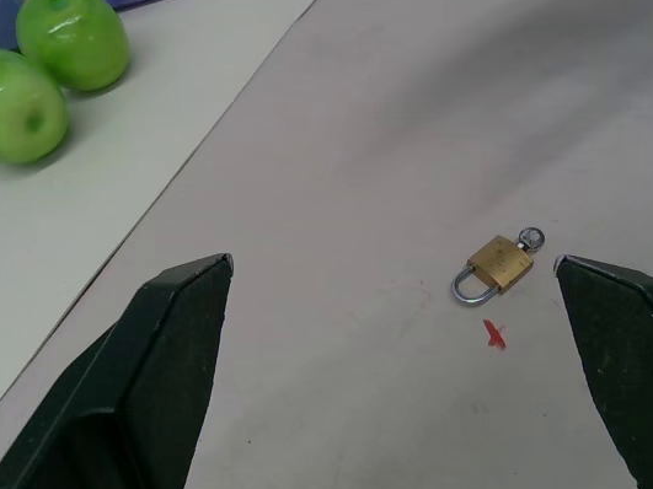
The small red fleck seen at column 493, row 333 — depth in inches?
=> Around 8.1 in.
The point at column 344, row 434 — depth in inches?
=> Around 7.6 in.
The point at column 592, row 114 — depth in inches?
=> Around 10.8 in.
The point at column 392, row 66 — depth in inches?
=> Around 13.0 in.
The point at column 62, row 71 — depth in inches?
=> Around 14.0 in.
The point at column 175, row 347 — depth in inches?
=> Around 2.8 in.
